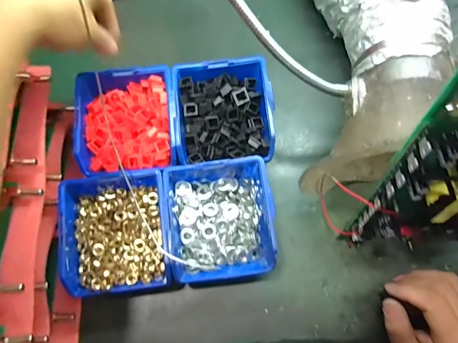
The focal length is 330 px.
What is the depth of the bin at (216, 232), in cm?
39.3
